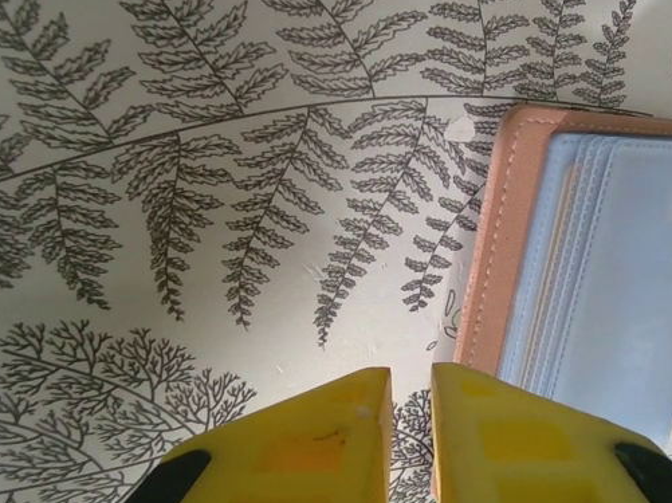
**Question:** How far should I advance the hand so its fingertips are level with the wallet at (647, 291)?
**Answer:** 4.1 cm

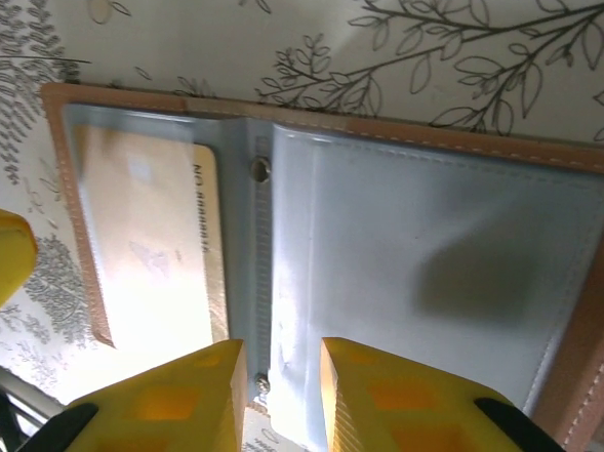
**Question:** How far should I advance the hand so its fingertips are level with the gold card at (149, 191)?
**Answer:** 3.5 cm

